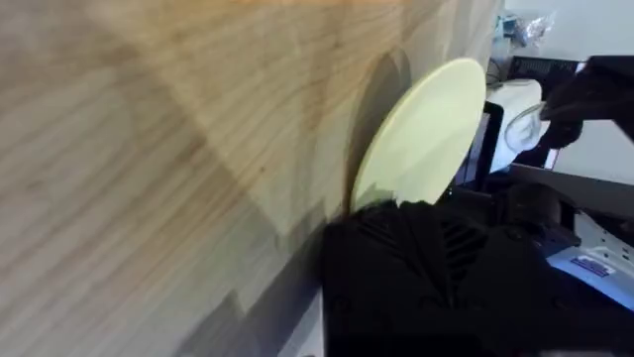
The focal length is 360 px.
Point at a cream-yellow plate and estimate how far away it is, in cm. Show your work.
Position in the image: (421, 142)
Endpoints: (390, 198), (469, 60)
Size in the image = √((469 − 390)² + (198 − 60)²) = 159 px
Physical size ≈ 7.8 cm
Distance from the camera = focal length × physical size ÷ size in the image = 360 × 7.8 ÷ 159 = 17.7 cm
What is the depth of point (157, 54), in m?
0.067
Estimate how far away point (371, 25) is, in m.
0.157
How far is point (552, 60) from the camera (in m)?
1.950
